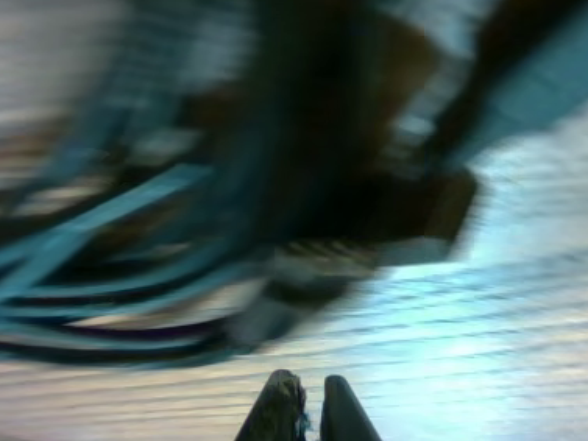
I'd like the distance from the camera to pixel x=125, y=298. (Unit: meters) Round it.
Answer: ~0.10 m.
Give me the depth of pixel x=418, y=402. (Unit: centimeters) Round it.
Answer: ~14 cm.
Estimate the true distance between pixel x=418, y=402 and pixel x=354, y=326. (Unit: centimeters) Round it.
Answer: ~4 cm.
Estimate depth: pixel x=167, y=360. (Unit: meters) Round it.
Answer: ~0.13 m.
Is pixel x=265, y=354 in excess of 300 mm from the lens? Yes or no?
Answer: No.
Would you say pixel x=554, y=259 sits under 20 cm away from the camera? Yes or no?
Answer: Yes.
